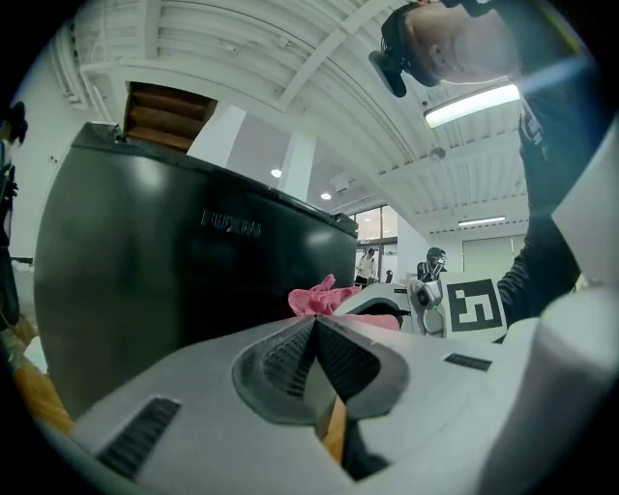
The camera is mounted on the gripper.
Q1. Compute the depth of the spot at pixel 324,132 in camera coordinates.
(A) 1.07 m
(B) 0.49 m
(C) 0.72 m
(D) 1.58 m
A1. D

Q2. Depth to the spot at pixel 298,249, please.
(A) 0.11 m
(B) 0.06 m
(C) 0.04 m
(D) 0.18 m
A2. D

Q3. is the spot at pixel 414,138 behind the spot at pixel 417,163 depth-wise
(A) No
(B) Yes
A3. A

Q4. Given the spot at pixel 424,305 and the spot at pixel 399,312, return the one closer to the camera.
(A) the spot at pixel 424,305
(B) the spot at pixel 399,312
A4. A

